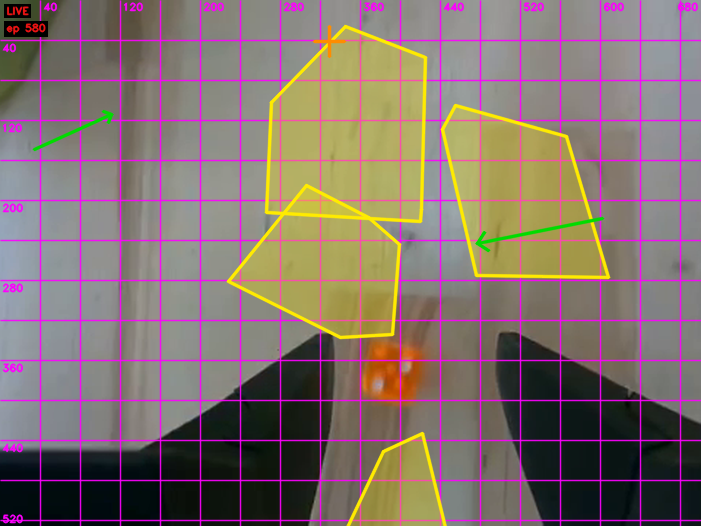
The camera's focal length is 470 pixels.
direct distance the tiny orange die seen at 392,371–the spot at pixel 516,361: 3.8 cm
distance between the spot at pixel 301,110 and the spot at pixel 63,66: 7.2 cm
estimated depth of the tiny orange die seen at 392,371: 12.3 cm
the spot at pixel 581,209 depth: 12.8 cm
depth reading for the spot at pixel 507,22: 13.4 cm
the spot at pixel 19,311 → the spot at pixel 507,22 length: 16.2 cm
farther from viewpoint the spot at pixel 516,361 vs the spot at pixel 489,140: The spot at pixel 489,140
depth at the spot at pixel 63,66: 14.3 cm
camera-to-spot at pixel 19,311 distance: 13.9 cm
